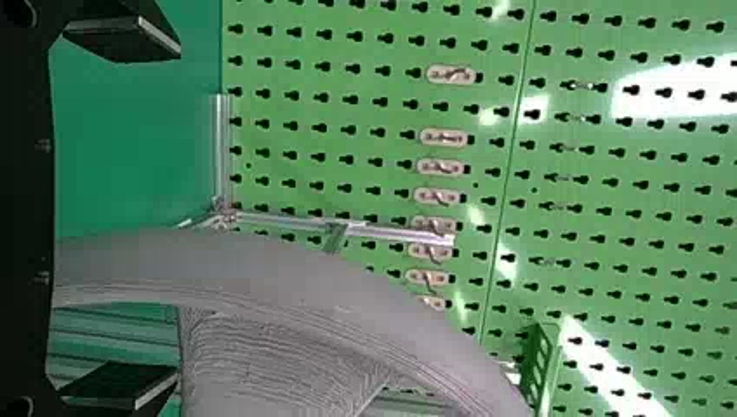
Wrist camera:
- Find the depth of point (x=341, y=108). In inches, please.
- Approximately 25 in.
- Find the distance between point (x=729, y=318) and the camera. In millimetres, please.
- Approximately 664 mm.
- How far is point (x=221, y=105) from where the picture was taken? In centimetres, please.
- Approximately 63 cm.
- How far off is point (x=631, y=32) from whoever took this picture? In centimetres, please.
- Approximately 58 cm.
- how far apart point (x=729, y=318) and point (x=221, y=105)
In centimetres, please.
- Approximately 96 cm.
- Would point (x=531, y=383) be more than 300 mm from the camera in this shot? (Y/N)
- Y.
